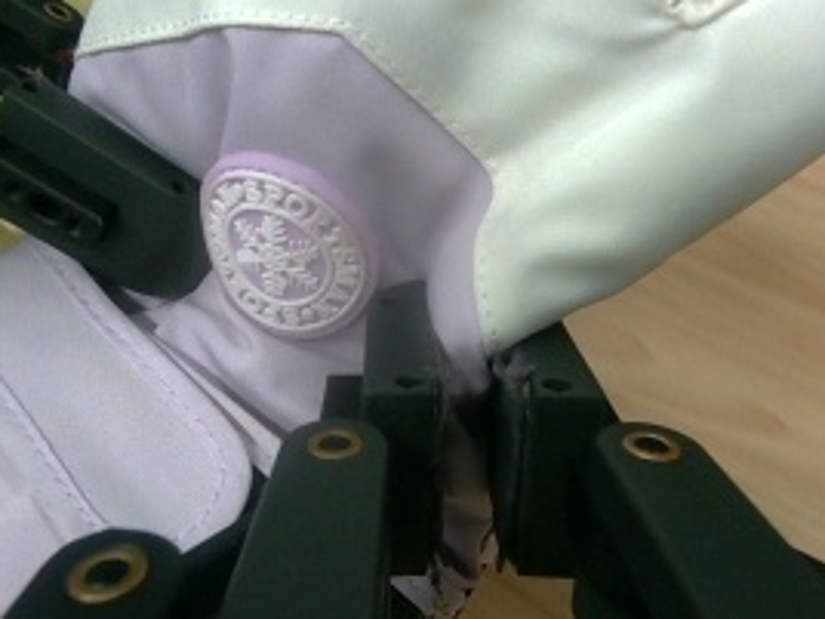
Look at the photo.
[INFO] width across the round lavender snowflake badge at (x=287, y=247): 0.027 meters
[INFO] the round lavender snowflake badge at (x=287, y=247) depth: 0.087 meters
